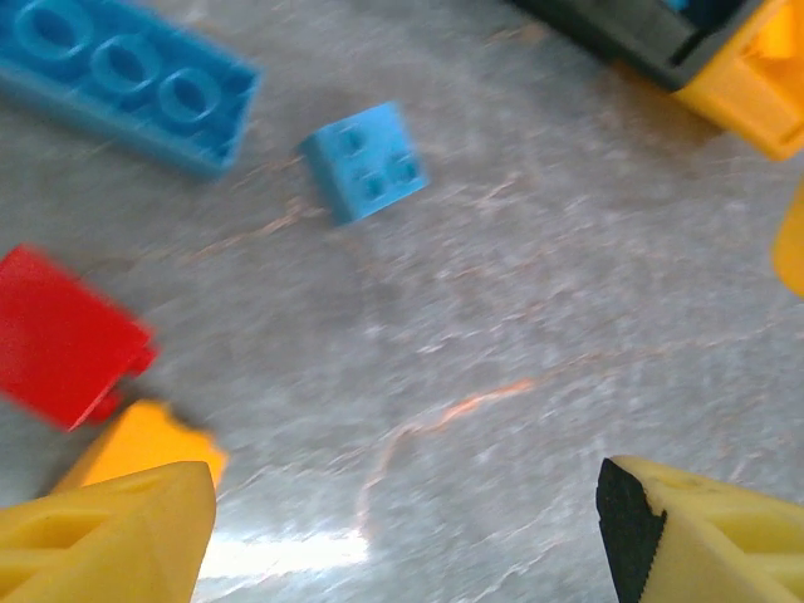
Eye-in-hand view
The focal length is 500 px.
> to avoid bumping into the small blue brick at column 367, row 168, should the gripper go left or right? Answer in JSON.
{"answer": "right"}
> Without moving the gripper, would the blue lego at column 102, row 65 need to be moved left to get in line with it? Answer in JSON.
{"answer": false}
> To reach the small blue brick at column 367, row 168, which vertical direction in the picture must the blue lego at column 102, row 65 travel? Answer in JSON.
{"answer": "down"}
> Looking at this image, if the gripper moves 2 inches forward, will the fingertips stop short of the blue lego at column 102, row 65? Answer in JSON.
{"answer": true}
